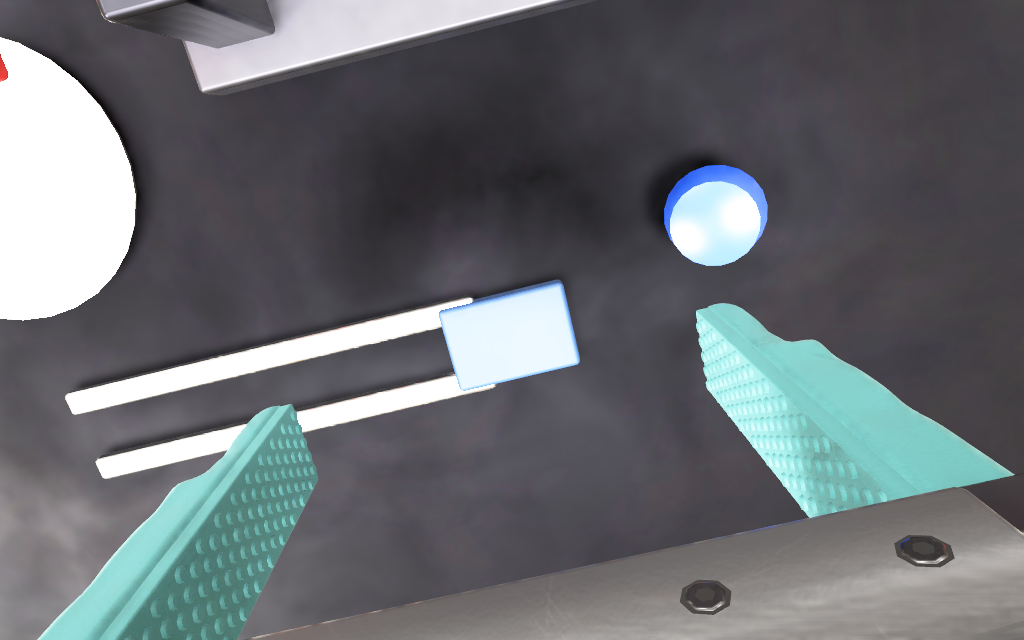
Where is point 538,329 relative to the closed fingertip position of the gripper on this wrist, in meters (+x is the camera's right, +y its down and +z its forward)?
(0.013, -0.017, 0.079)

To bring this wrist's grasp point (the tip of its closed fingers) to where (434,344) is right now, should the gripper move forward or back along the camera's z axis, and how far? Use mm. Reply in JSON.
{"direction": "forward", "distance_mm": 88}

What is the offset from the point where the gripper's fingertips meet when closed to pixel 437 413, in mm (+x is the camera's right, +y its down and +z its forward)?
(-28, 18, 97)

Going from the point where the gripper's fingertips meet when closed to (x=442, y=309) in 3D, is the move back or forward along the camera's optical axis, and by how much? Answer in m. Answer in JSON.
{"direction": "forward", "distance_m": 0.078}

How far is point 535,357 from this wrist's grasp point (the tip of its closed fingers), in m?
0.084

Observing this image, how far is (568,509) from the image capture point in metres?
0.296

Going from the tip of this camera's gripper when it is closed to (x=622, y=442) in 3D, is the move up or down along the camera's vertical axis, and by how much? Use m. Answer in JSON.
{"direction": "down", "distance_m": 0.031}

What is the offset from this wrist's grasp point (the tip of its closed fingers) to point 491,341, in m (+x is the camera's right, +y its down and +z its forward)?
(-0.005, -0.013, 0.080)

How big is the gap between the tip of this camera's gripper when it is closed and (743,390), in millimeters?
66

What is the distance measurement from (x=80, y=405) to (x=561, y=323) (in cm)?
19.6

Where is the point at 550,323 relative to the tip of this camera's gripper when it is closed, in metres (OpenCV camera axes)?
(0.018, -0.020, 0.079)

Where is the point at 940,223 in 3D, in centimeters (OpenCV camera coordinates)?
(16.7, -3.8, 26.3)

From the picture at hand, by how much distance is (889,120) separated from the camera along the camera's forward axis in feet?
0.826

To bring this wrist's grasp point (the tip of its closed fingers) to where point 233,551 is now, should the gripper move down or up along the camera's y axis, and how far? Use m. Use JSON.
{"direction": "down", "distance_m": 0.025}

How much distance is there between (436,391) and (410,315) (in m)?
0.033

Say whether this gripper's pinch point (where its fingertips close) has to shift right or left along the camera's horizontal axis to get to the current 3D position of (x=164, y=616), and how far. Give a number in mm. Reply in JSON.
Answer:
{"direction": "left", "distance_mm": 54}

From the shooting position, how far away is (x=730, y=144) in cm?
25.3

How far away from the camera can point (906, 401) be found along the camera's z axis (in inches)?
11.21

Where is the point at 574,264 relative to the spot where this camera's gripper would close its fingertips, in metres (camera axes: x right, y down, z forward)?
(0.028, -0.043, 0.080)

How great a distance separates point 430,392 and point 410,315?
0.109 ft
